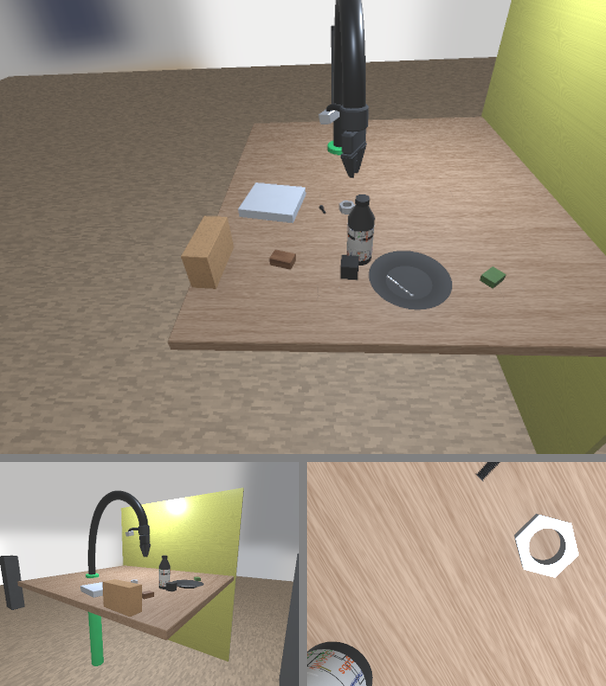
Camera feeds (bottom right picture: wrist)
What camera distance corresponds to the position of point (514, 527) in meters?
0.26

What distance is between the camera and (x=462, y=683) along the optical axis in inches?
11.47

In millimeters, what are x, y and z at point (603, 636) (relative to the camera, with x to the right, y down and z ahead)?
(113, 48, 272)

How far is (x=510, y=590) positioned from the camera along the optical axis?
272 mm

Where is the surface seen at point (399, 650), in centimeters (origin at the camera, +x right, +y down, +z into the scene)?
(-4.4, 5.9, 29.1)

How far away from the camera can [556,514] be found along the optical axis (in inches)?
10.14

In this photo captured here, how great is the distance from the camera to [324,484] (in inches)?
10.63

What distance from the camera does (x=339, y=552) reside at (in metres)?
0.28

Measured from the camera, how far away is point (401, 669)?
0.29 meters

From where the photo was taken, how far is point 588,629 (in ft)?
0.89

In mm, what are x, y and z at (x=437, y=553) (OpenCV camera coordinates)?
(-14, -15, 272)

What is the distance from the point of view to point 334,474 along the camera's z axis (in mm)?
268
